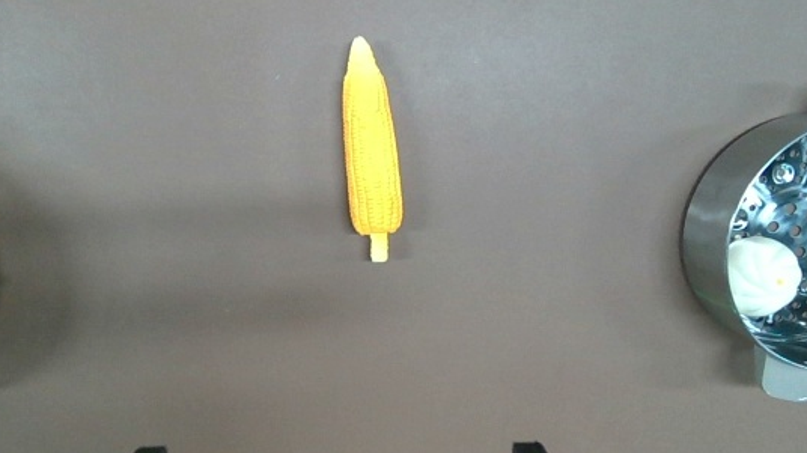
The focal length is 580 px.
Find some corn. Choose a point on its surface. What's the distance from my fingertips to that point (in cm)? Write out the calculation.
Where the fingertips would meet: at (343, 452), depth ≈ 16.4 cm
Corn: at (371, 157), depth ≈ 52.8 cm
Forward = object depth - fingertip depth = 52.8 - 16.4 = 36.4 cm
Right of the fingertips ≈ 0.1 cm
Down from the fingertips ≈ -13.5 cm
Total distance = sqrt(forward^2 + right^2 + down^2) = sqrt(36.4^2 + 0.1^2 + (-13.5)^2) = 38.8 cm
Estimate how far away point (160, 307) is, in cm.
60.5
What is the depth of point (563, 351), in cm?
61.3
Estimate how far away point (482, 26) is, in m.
0.548
